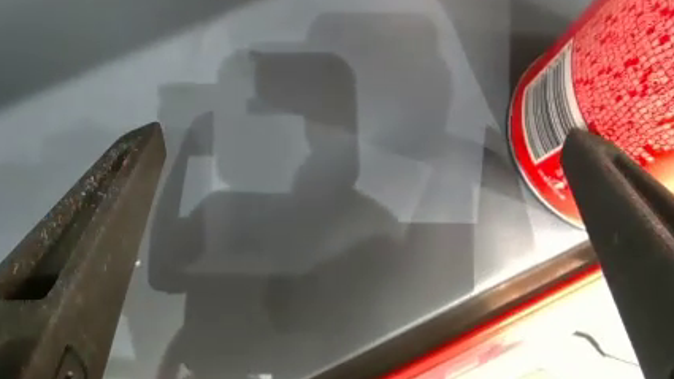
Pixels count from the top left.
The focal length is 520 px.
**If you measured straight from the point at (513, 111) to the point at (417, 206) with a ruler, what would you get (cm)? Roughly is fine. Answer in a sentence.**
As the crow flies, the point at (513, 111) to the point at (417, 206) is 4 cm.

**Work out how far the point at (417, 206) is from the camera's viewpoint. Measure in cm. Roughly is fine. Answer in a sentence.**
The point at (417, 206) appears at a camera distance of 16 cm.

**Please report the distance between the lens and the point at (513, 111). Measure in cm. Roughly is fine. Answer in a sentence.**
The point at (513, 111) sits 16 cm from the camera.

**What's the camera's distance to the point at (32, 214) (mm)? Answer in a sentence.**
Relative to the camera, the point at (32, 214) sits at a depth of 157 mm.

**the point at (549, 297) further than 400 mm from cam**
no

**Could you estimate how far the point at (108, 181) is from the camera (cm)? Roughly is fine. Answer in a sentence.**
The distance between the lens and the point at (108, 181) is 10 cm.

